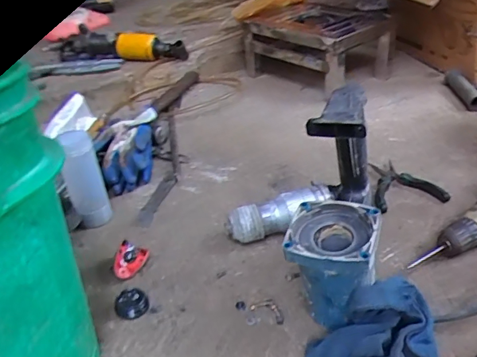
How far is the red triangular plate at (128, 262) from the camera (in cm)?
63.9
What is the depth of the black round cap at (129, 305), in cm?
58.3
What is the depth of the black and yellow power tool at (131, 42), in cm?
131.9
